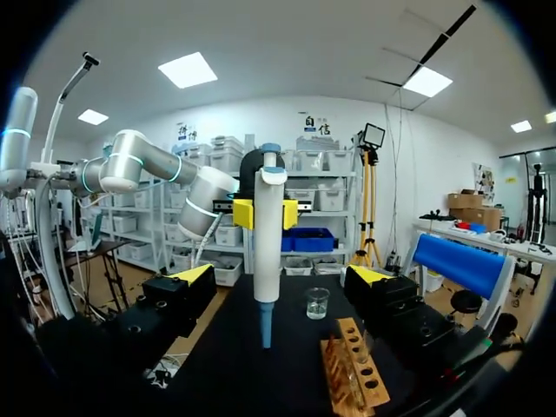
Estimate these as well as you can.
**Question:** Along the viewing direction, how far away is the surface at x=288, y=56?
[a] 0.97m
[b] 1.53m
[c] 2.43m
**Answer:** [b]

**Question:** Is the surface at x=297, y=47 more than 0.75m from where the picture was taken?
[a] Yes
[b] No
**Answer:** [a]

**Question:** If I drew a straight line from the surface at x=297, y=47 to the surface at x=248, y=121, how long would it be?
[a] 1.92m
[b] 1.31m
**Answer:** [b]

